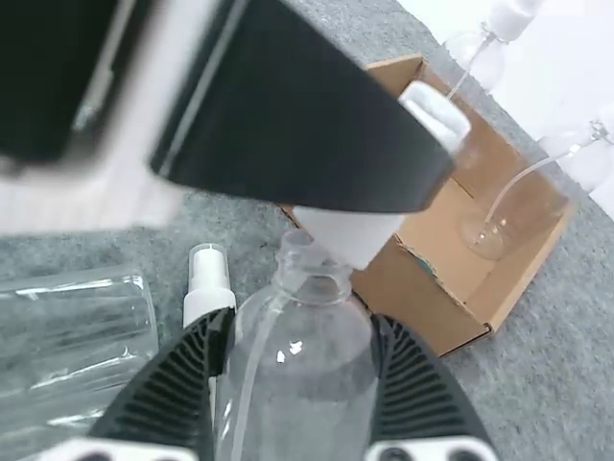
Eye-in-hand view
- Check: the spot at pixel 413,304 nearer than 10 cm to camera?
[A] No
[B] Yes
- A
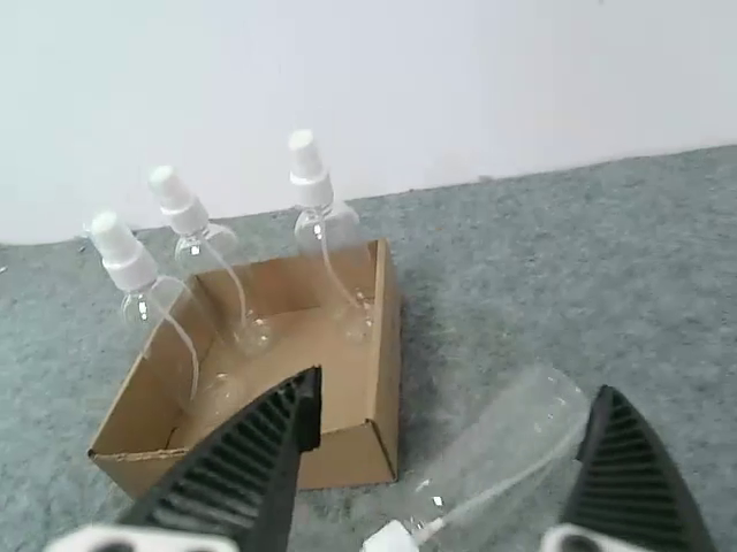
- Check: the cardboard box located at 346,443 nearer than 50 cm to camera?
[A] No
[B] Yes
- B
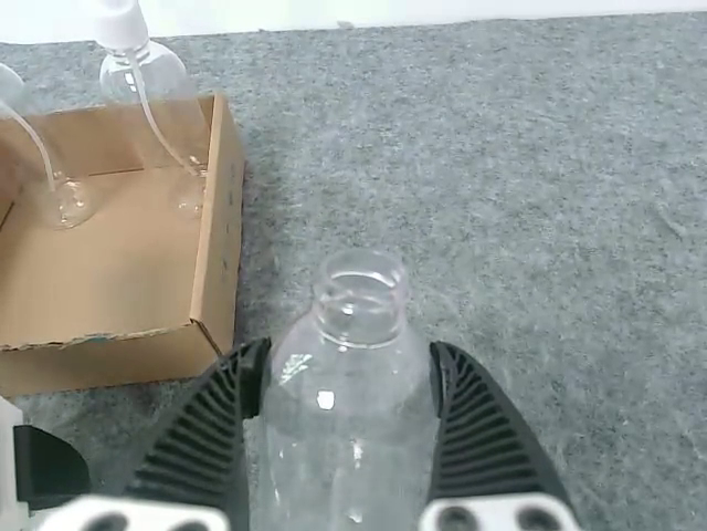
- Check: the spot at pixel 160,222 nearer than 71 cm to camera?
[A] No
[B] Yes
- B
